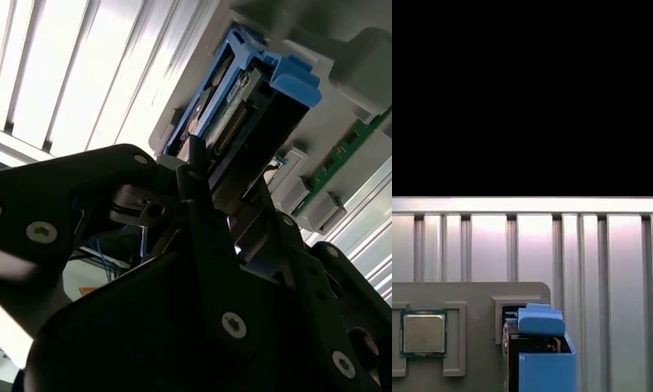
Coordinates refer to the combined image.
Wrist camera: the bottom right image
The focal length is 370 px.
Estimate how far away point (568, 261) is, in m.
0.319
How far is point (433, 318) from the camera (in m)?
0.291
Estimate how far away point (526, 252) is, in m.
0.317
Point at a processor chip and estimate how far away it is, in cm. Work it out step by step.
Pixel: (423, 331)
Endpoints: (423, 311), (423, 356)
Apparent size = 356 − 311 = 45 px
Real size ≈ 3.5 cm
Distance = focal length × real size / apparent size = 370 × 3.5 / 45 = 28.8 cm
